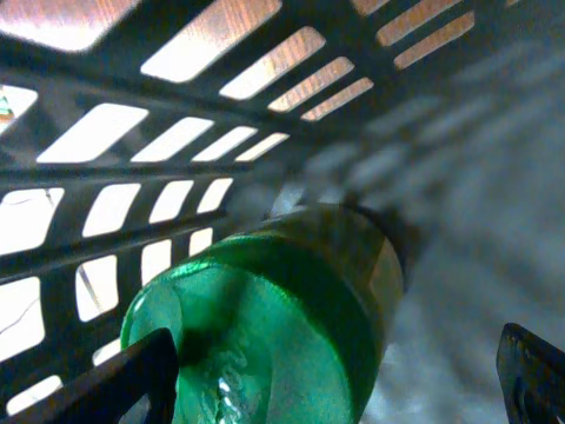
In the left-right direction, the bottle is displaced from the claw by 0.013 metres left.
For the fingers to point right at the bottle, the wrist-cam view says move up.
